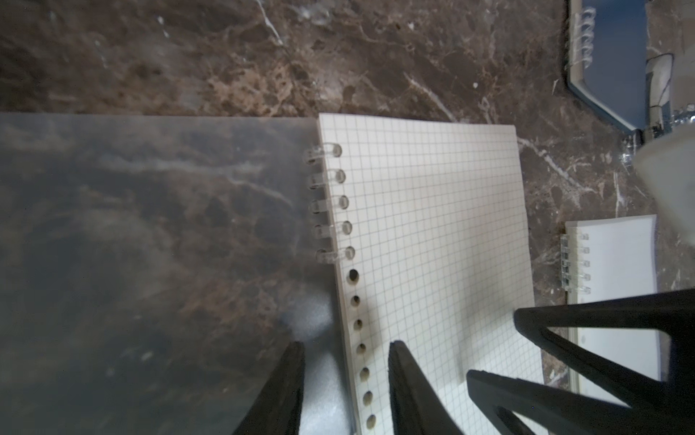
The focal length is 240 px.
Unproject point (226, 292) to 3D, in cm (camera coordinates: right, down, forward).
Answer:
(-4.3, 2.6, 8.9)

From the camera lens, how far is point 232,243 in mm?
90

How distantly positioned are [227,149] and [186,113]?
1.7 cm

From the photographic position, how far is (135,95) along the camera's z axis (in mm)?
78

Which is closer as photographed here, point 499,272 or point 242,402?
point 242,402

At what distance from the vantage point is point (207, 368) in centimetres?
8.5

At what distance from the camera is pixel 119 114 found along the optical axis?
3.02 inches

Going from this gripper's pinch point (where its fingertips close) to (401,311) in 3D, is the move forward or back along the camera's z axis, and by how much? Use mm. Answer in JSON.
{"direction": "forward", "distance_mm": 22}

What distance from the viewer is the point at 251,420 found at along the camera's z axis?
0.06 m

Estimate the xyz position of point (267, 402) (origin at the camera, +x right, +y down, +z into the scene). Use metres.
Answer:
(-0.021, 0.047, 0.066)

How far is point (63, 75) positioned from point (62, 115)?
1.1 centimetres

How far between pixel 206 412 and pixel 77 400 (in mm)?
35

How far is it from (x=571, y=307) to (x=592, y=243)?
0.10 m

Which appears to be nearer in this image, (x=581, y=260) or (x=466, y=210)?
(x=466, y=210)

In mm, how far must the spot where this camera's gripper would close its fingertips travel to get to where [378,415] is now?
40

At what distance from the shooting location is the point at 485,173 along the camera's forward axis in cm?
15.3

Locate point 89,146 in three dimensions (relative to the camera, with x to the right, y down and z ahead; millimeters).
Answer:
(-77, -20, 73)

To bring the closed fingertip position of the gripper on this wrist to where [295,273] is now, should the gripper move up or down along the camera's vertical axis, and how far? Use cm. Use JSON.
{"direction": "up", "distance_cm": 2.9}

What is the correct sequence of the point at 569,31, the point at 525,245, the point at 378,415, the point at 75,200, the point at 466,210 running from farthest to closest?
the point at 569,31, the point at 525,245, the point at 466,210, the point at 378,415, the point at 75,200

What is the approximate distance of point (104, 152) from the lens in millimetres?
75

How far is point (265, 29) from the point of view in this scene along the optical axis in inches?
3.83

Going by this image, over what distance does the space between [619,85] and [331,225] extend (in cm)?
32.6

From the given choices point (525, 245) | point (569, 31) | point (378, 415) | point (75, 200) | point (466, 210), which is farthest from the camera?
point (569, 31)

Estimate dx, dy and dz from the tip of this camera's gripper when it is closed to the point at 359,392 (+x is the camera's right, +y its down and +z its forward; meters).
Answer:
(0.006, 0.022, 0.011)

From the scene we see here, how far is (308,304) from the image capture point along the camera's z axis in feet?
0.34

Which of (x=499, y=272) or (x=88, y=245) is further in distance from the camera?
(x=499, y=272)

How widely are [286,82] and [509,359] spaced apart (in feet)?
0.65
